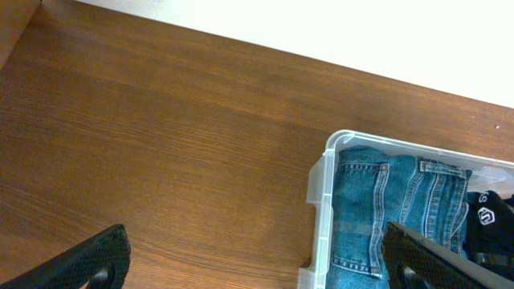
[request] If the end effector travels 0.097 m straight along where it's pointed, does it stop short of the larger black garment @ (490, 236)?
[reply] Yes
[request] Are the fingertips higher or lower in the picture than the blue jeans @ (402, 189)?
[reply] Lower
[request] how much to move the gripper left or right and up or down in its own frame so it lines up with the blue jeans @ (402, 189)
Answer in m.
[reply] 0.192 m to the right, 0.130 m down
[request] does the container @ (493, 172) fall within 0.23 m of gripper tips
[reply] No
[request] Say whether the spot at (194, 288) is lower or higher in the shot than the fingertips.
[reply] Lower
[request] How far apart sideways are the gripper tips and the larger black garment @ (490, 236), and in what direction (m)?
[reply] 0.315 m to the right
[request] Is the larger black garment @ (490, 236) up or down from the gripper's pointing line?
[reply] Down
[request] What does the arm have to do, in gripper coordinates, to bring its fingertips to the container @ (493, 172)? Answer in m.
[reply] 0.335 m to the right, 0.123 m down, 0.243 m forward
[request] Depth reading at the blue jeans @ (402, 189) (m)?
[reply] 0.342 m
